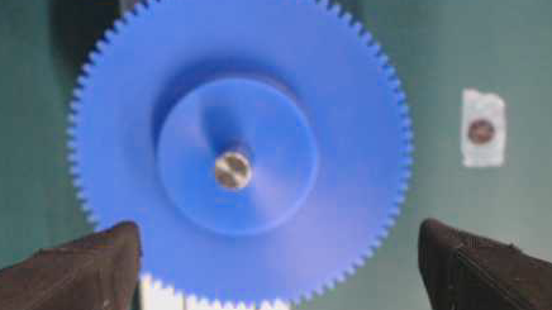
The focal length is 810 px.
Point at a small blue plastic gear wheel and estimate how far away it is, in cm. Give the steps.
Position in the image: (244, 71)
Edges: (70, 140), (410, 140)
Apparent span = 410 - 70 = 340 px
True span ≈ 12.5 cm
Depth = focal length * true span / apparent span = 810 * 12.5 / 340 = 29.8 cm
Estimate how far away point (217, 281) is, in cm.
30.7
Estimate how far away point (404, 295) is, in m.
0.366
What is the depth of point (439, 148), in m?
0.348
